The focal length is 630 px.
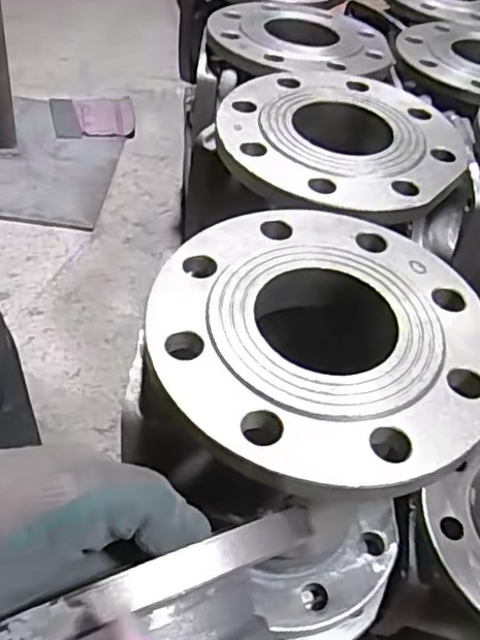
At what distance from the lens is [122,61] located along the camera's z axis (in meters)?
1.384

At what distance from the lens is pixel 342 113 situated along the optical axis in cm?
50.9

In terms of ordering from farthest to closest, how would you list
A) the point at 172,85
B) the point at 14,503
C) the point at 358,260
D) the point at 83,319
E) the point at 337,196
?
the point at 172,85, the point at 83,319, the point at 337,196, the point at 358,260, the point at 14,503

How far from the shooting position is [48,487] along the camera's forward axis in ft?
0.760

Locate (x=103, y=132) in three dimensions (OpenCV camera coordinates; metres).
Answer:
(-0.264, -0.363, 1.208)

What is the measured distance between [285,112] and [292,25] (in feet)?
0.735

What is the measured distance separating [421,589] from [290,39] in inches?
20.56

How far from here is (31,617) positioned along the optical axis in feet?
0.782

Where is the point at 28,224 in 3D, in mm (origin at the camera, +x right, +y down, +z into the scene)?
(-348, -157, 1032)

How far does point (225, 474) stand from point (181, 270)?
11.9 centimetres

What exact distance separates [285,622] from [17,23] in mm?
1445

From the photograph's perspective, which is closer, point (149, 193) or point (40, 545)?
point (40, 545)

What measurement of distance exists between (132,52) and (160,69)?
0.073 metres

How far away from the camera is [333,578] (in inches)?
17.85

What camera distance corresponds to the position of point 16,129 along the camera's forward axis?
119.2cm

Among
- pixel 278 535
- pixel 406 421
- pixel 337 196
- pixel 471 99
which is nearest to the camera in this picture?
pixel 278 535

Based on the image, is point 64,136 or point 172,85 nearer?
point 64,136

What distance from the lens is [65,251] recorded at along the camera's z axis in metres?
1.000

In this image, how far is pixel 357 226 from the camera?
41.0 centimetres

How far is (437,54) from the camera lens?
0.650 metres

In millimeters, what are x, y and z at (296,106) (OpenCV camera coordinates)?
(46, -172, 502)

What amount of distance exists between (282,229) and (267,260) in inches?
1.45

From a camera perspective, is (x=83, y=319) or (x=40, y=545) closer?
(x=40, y=545)
